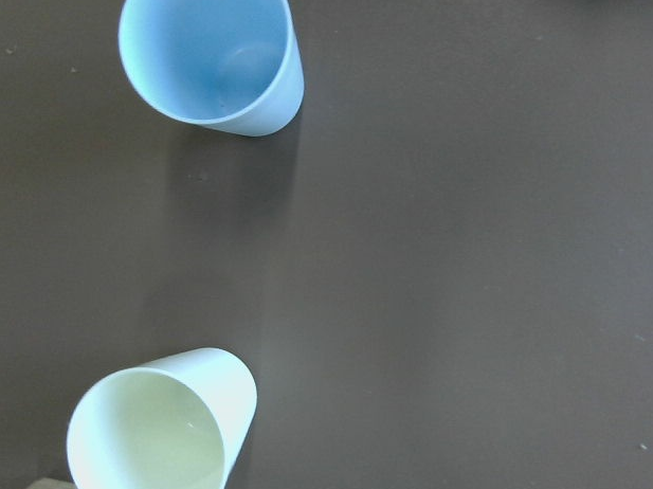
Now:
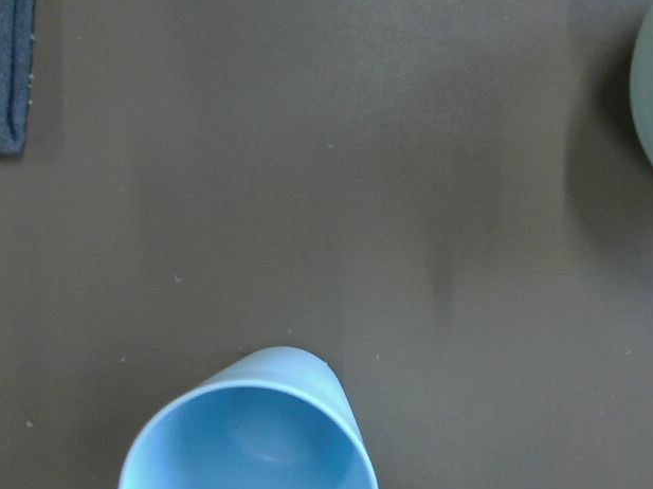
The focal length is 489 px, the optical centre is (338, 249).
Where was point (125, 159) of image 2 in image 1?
out of view
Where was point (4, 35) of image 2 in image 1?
out of view
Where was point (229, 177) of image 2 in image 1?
out of view
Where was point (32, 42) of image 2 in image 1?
out of view
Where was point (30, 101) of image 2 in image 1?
out of view
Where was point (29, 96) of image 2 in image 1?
out of view
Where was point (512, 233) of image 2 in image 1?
out of view
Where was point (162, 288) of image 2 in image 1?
out of view
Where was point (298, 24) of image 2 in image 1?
out of view
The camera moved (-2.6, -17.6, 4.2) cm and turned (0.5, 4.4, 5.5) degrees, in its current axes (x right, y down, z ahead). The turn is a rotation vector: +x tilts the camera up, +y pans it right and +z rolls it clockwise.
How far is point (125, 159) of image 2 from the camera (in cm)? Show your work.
In image 1: out of view, so can't triangulate
Depth by eye ~ 22.3 cm
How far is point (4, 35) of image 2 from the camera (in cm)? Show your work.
In image 1: out of view, so can't triangulate
Depth by eye ~ 21.2 cm
